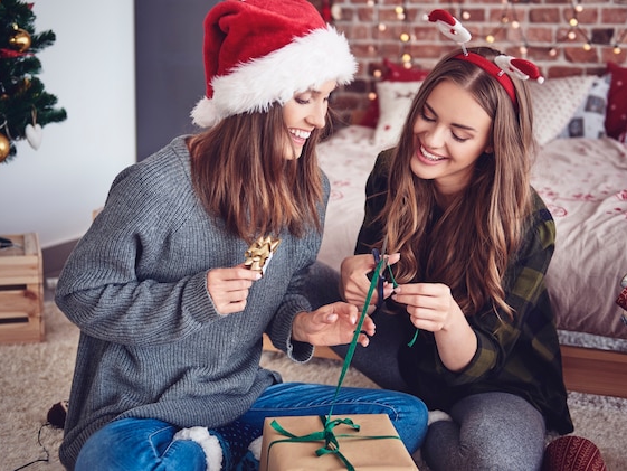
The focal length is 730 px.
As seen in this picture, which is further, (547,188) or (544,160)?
(544,160)

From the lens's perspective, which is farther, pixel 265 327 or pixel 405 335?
pixel 405 335

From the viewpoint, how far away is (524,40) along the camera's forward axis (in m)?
3.81

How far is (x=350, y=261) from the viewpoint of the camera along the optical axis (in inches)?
62.7

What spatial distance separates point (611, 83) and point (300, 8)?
2576 millimetres

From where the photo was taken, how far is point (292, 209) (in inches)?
56.3

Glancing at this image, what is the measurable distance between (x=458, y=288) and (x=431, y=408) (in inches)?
12.3

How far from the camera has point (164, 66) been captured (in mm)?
3296

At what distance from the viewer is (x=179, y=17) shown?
3272 mm

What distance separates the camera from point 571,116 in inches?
134

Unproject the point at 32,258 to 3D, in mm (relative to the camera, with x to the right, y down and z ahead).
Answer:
(-845, 71, 2190)

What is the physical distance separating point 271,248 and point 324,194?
0.35 m

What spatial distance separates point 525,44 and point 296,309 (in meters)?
2.80

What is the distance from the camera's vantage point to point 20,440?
1.71m

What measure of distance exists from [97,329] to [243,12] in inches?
24.4

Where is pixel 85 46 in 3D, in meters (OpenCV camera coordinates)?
(-0.91, -0.76, 2.91)

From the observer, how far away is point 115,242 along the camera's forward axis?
1284 mm

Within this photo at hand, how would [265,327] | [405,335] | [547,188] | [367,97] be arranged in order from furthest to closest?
[367,97] → [547,188] → [405,335] → [265,327]

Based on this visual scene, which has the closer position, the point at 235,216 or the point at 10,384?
the point at 235,216

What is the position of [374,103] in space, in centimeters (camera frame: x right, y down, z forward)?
(33, -70, 389)

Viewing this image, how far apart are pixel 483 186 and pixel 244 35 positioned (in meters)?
0.64

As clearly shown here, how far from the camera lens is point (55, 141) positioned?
2855 mm

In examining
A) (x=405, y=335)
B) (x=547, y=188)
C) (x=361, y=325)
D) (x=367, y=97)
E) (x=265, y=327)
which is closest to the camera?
(x=361, y=325)
